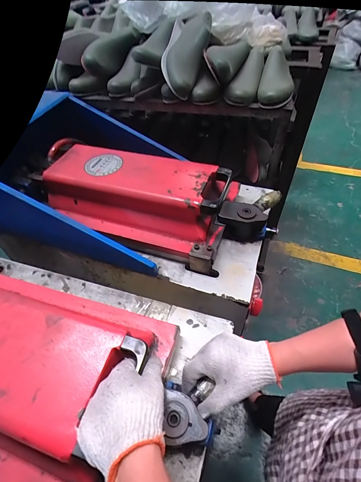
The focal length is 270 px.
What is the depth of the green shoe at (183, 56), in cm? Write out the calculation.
Edge pixels: (206, 11), (178, 98)
Physical size parallel to the image plane ≈ 24.5 cm
Apparent size = √((206 − 178)² + (98 − 11)²) = 91 px
Distance = focal length × physical size ÷ apparent size = 270 × 24.5 ÷ 91 = 72.7 cm
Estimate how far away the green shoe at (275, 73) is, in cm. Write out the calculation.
Edge pixels: (280, 45), (265, 108)
Physical size parallel to the image plane ≈ 17.8 cm
Apparent size = √((280 − 265)² + (108 − 45)²) = 65 px
Distance = focal length × physical size ÷ apparent size = 270 × 17.8 ÷ 65 = 73.9 cm
